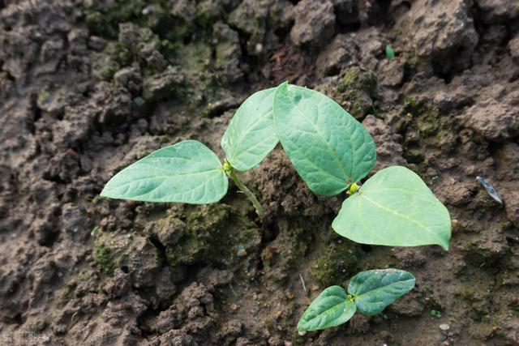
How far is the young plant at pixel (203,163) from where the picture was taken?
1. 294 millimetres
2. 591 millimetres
1
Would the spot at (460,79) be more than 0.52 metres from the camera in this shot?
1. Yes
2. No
2
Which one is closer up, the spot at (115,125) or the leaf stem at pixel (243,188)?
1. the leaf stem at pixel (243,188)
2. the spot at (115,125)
1
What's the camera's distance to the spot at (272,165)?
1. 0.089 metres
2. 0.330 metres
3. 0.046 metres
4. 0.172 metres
2
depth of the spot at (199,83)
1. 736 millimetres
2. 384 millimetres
2
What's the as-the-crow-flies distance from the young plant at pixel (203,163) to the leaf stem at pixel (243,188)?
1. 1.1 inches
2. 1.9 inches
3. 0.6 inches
1
